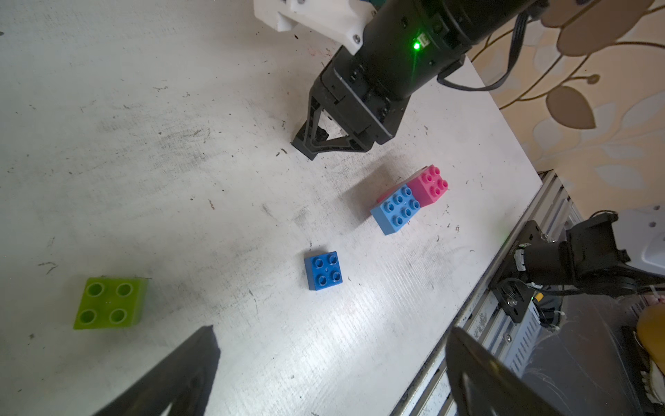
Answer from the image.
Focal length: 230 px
Query: What's the fingertip-to-target distance if the target is the lime green brick?
A) 27 cm
B) 17 cm
Result: B) 17 cm
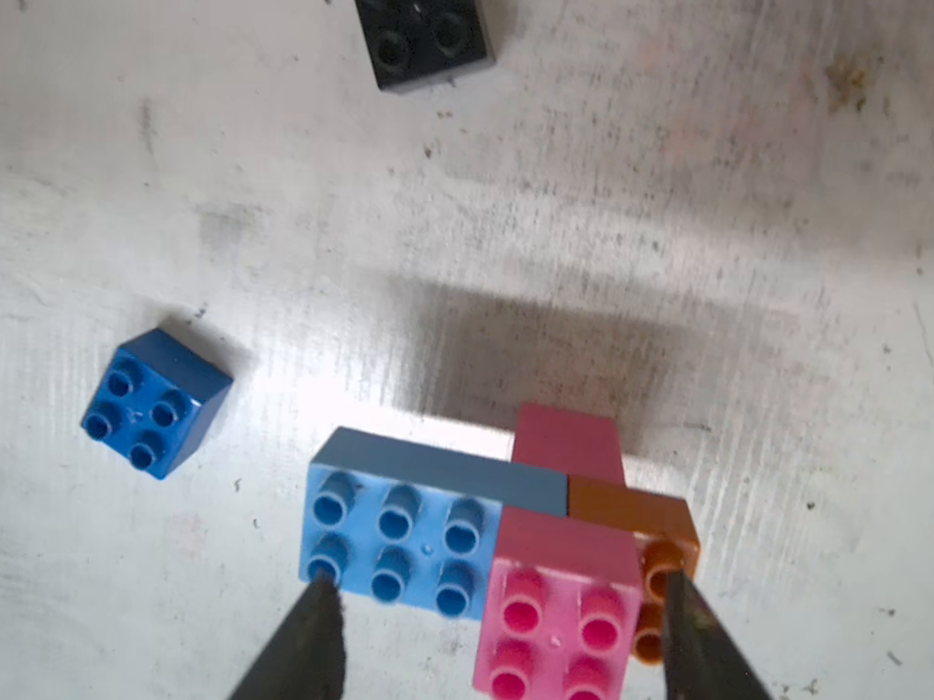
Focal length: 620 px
Query: What's the fingertip-to-target distance if the target is the pink brick at pixel [565, 577]?
A) 6 cm
B) 3 cm
Result: B) 3 cm
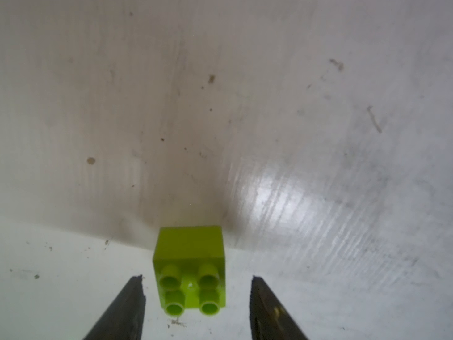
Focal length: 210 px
Query: What's the fingertip-to-target distance if the target is the end lime green brick?
A) 4 cm
B) 7 cm
C) 2 cm
D) 1 cm
Result: C) 2 cm
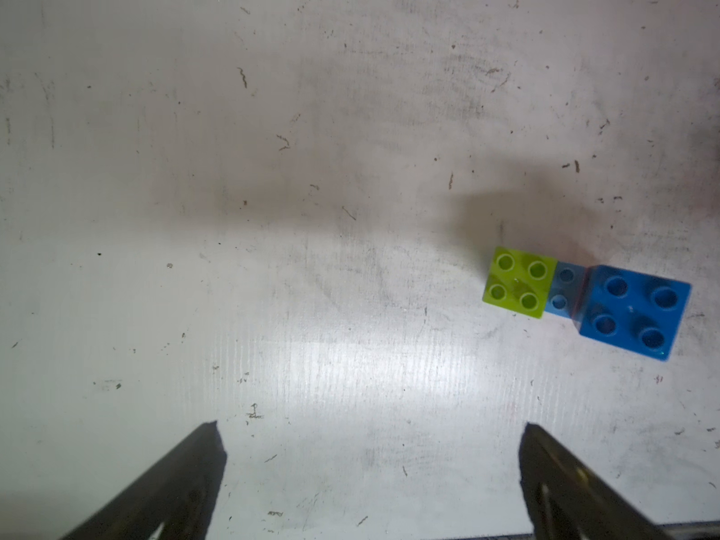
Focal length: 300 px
Query: What's the fingertip-to-target distance if the target is the end lime green brick?
A) 13 cm
B) 9 cm
Result: A) 13 cm
